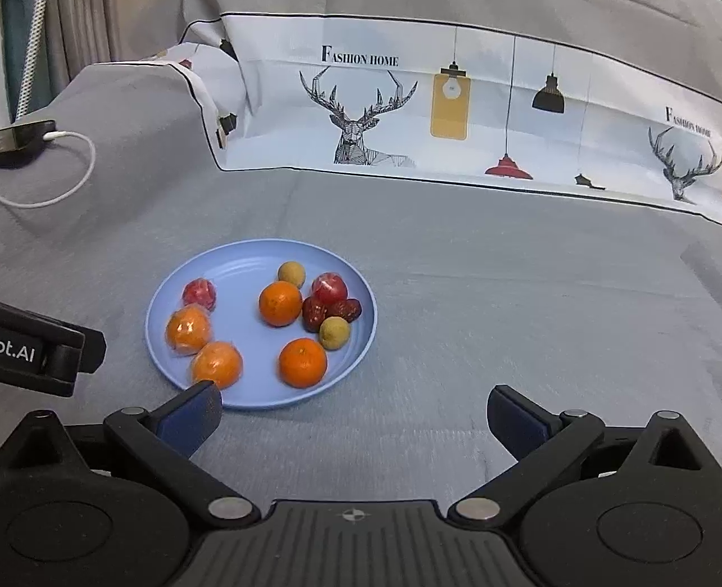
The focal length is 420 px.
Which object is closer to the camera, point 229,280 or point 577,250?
point 229,280

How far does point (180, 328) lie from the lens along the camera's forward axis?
31.8 cm

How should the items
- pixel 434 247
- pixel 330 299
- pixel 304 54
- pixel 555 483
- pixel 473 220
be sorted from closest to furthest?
1. pixel 555 483
2. pixel 330 299
3. pixel 434 247
4. pixel 473 220
5. pixel 304 54

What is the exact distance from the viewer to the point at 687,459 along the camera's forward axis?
0.06 metres

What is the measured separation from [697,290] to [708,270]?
72mm

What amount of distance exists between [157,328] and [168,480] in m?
0.31

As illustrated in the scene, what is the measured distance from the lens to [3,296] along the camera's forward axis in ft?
0.79

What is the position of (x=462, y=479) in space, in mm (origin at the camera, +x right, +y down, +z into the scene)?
(72, 132, 273)

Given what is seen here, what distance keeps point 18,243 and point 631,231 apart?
2.437ft

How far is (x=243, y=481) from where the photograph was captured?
26.4cm

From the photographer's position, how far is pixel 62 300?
11.67 inches

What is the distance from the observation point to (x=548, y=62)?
575 millimetres

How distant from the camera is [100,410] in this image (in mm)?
282

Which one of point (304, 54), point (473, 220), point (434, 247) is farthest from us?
point (304, 54)

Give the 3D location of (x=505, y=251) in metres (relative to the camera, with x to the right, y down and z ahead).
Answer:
(0.172, -0.050, 0.481)

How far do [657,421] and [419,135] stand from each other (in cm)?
64.9

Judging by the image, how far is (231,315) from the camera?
37.1 centimetres

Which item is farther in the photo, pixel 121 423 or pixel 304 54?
pixel 304 54

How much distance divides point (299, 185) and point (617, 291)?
0.44 m

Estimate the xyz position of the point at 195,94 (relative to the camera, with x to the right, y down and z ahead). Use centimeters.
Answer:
(-23.1, -27.9, 51.1)

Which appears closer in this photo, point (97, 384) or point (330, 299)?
point (97, 384)

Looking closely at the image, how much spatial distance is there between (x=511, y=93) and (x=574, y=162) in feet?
0.53

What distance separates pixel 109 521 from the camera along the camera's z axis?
0.05 metres
